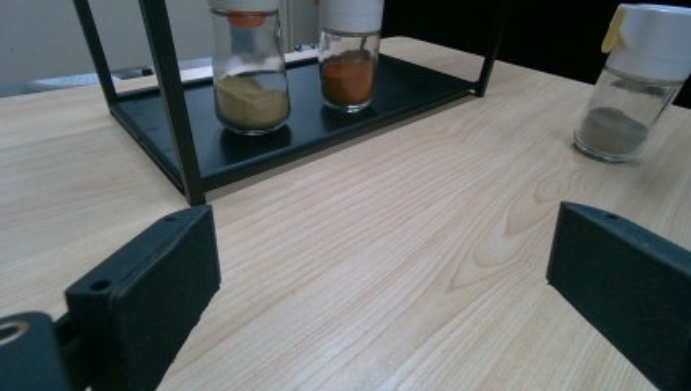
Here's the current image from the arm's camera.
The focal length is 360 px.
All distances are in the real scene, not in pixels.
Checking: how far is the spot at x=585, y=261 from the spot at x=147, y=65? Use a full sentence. The spot at x=585, y=261 and the spot at x=147, y=65 are 172.2 cm apart.
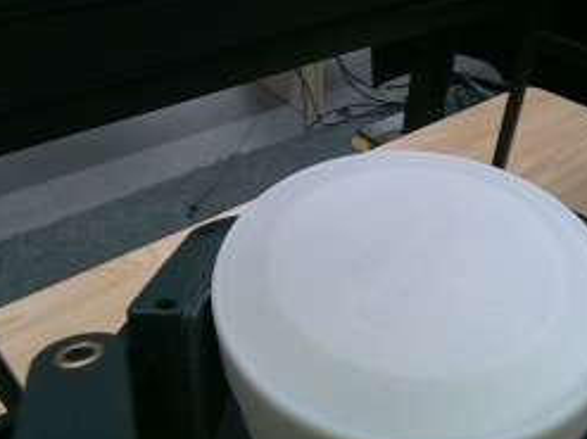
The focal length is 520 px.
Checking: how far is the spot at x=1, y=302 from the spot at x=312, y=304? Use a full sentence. The spot at x=1, y=302 and the spot at x=312, y=304 are 138.3 cm apart.
